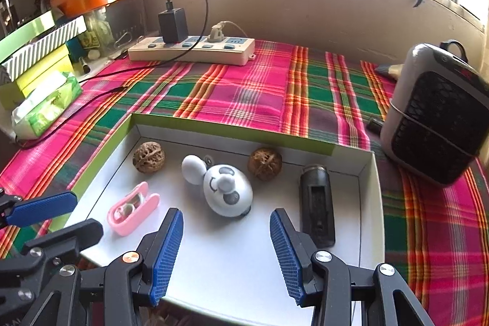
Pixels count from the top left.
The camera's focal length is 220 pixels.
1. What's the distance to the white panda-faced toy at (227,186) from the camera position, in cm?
It's about 16.7 cm away.
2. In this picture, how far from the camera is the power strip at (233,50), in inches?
It's roughly 13.3 in from the lens.
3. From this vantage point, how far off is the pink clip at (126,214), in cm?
Somewhere near 16.7 cm.
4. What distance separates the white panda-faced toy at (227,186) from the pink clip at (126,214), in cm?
Approximately 8.6 cm.
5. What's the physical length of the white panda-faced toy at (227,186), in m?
Somewhere around 0.062 m.
